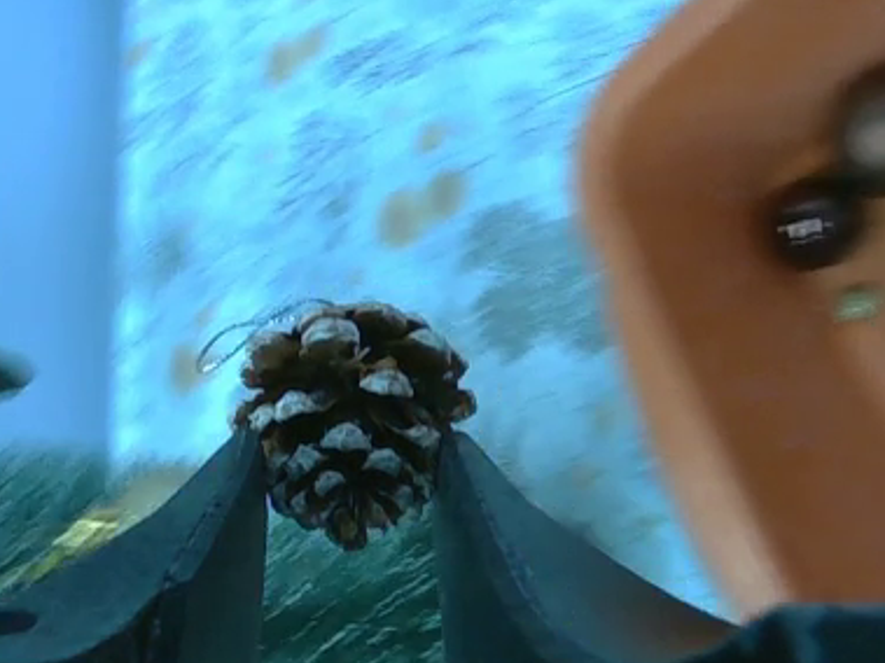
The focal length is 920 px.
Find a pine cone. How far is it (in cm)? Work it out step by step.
Position in the image: (356, 402)
Edge pixels: (291, 517), (397, 312)
Size in the image = √((397 − 291)² + (517 − 312)²) = 231 px
Real size ≈ 3.4 cm
Distance from the camera = focal length × real size ÷ size in the image = 920 × 3.4 ÷ 231 = 13.5 cm
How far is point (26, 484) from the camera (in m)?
0.293
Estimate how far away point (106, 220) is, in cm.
93.9
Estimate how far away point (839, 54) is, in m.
0.327
